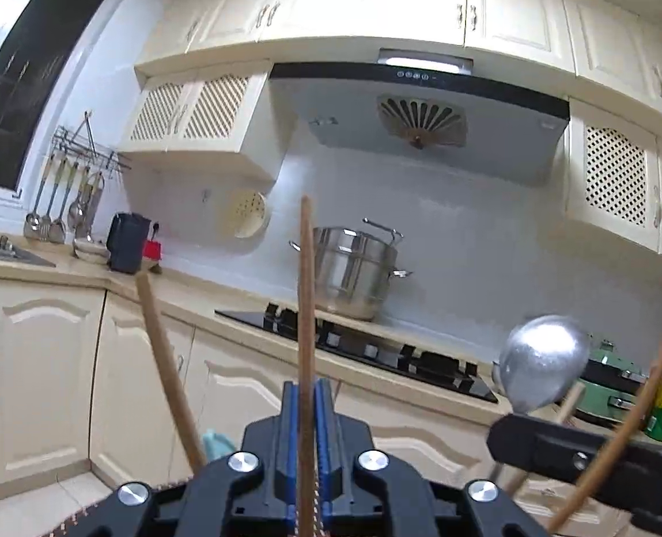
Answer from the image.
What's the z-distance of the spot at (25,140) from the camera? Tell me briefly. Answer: Relative to the camera, the spot at (25,140) sits at a depth of 1.025 metres.
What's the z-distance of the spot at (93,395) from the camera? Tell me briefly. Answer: Relative to the camera, the spot at (93,395) sits at a depth of 0.963 metres.
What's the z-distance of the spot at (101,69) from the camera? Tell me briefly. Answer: Relative to the camera, the spot at (101,69) sits at a depth of 1.219 metres.
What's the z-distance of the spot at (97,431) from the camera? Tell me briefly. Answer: Relative to the camera, the spot at (97,431) sits at a depth of 0.951 metres.
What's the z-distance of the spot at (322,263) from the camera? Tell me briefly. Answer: Relative to the camera, the spot at (322,263) sits at a depth of 1.004 metres.
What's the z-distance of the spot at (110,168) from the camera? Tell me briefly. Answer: Relative to the camera, the spot at (110,168) sits at a depth of 1.445 metres.
